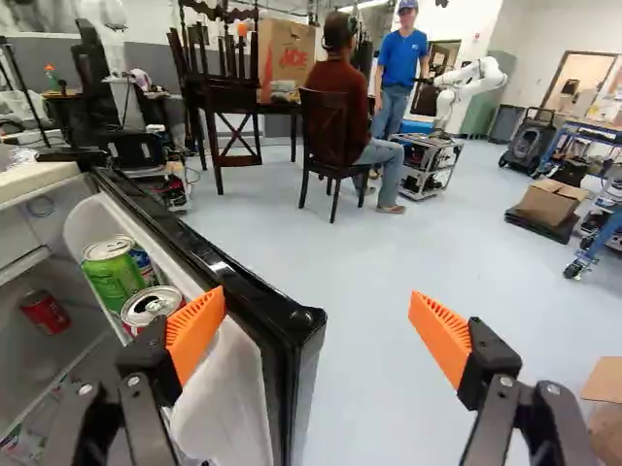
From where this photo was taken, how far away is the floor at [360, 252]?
About 1.59 m
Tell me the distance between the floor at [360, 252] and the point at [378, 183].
About 1.33 m
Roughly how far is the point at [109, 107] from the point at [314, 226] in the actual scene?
About 1.98 m
